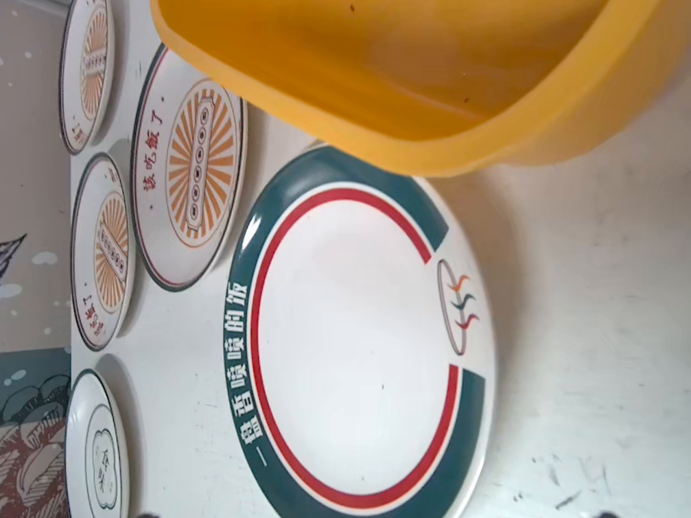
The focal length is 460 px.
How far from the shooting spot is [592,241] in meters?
0.148

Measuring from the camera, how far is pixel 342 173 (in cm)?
22.1

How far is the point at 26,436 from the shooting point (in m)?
0.616

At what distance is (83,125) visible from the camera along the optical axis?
21.77 inches

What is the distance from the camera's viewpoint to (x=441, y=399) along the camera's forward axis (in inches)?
7.13

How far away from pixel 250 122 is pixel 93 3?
358 millimetres

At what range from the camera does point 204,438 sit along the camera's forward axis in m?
0.339

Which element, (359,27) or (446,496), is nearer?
(446,496)

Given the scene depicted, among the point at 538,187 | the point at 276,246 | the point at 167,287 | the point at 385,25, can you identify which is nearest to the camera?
the point at 538,187

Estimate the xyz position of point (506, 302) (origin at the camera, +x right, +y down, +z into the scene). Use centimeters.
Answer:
(6.1, 1.5, 16.9)

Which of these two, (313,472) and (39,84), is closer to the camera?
(313,472)

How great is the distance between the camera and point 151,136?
40.0 cm

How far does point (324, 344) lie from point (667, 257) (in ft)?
0.511

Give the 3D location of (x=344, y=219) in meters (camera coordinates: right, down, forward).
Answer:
(0.000, -0.018, 0.228)

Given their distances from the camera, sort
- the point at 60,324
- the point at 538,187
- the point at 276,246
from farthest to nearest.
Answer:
the point at 60,324, the point at 276,246, the point at 538,187

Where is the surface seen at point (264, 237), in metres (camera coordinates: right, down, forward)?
(-0.045, -0.011, 0.267)

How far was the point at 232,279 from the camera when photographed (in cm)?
28.2

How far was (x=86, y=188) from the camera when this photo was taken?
1.673 ft

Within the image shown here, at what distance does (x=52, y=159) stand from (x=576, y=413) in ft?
2.382

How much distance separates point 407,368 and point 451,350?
28mm

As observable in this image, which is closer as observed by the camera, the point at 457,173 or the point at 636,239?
the point at 457,173

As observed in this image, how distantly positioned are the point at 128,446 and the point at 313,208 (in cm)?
33.3

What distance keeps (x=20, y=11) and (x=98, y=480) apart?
0.581m
